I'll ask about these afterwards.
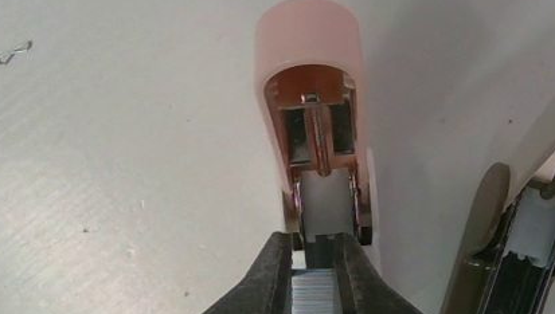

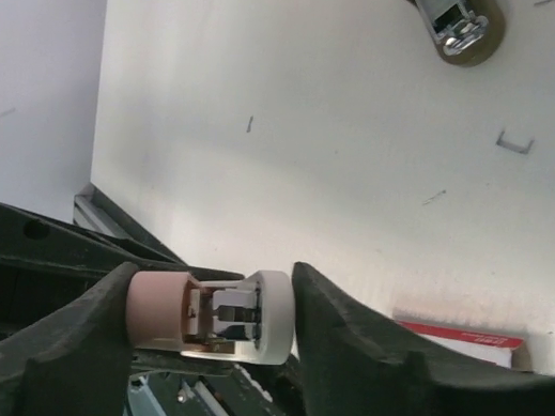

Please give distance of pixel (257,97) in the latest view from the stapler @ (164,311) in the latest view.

24.8 centimetres

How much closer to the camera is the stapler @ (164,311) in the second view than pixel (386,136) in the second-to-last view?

5.5 centimetres

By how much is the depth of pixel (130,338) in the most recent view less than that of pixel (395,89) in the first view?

5.2 centimetres

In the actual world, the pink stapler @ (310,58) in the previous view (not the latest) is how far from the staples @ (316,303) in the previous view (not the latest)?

7.5 centimetres

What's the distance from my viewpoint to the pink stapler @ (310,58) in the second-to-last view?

10.9 centimetres

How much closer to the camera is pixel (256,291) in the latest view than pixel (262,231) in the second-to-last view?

4.9 centimetres

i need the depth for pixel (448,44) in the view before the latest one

17.2 centimetres

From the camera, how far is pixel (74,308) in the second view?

9.5 centimetres

